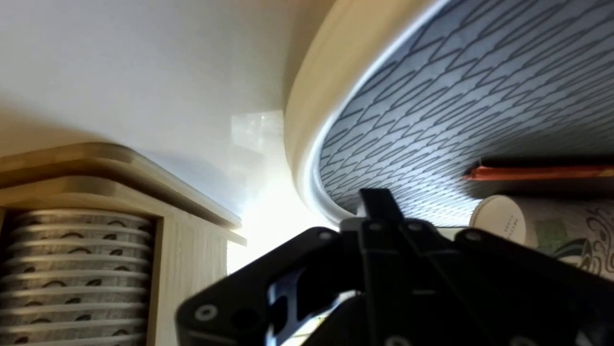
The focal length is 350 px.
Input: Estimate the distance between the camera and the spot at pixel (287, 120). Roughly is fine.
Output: 7 in
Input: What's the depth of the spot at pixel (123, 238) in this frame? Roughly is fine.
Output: 9 in
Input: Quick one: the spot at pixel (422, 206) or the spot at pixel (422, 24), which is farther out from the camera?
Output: the spot at pixel (422, 206)
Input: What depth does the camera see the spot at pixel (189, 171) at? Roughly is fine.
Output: 10 in
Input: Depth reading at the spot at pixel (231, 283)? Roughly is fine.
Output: 4 in
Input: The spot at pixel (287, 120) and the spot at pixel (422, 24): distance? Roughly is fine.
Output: 4 in
